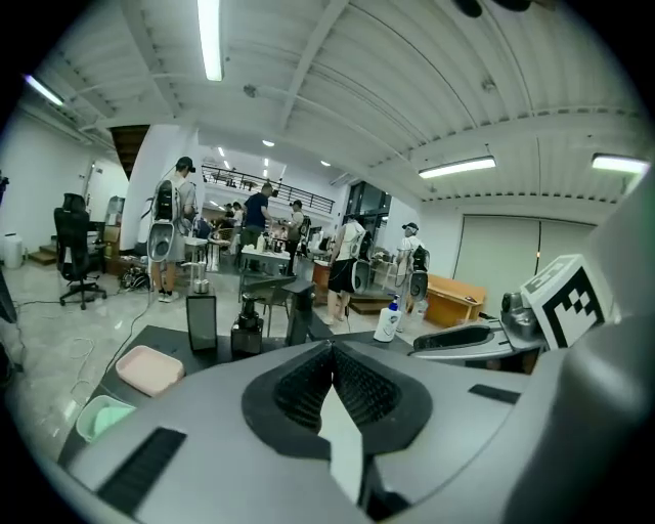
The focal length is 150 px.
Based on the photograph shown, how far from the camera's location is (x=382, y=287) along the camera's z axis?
403.5cm

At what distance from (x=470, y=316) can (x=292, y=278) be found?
3379 mm

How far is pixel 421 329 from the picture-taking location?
8.190 feet

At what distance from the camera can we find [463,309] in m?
2.486

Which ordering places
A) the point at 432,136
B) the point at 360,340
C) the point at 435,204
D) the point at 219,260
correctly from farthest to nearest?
the point at 435,204, the point at 219,260, the point at 432,136, the point at 360,340

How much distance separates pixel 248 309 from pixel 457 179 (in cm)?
368.0

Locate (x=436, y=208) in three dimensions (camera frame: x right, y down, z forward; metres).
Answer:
(2.691, -1.480, 3.369)

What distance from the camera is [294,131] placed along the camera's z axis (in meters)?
2.026

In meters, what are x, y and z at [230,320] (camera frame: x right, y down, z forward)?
(-1.157, 0.634, 1.549)

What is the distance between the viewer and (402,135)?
5.607 feet

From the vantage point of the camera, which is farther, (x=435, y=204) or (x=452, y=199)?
(x=435, y=204)

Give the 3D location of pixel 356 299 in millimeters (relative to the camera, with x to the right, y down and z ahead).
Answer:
(514, 670, 3035)

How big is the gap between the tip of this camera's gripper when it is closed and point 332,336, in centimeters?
17.4

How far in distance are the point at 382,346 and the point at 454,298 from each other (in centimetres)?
257.7

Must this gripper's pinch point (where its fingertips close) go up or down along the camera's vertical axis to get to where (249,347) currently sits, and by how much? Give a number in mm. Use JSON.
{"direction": "down", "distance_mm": 125}

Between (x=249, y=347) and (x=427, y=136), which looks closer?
(x=249, y=347)

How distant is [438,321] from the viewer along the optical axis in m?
2.907

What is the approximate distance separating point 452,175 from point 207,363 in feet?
12.118

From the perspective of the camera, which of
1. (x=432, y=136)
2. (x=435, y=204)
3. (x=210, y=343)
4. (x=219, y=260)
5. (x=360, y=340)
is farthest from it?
(x=435, y=204)

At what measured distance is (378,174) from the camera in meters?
2.700

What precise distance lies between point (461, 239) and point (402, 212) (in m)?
1.874

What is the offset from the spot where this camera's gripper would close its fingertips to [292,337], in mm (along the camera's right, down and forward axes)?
(-102, 119, 238)

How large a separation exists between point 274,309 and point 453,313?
342.0 cm

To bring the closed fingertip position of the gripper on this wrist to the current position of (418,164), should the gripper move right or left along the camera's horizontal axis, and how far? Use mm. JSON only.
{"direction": "right", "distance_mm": 1506}

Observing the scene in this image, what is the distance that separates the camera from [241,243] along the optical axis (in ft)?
8.502

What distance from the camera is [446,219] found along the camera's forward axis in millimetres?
3152

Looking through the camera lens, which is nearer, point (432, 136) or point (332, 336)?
point (332, 336)
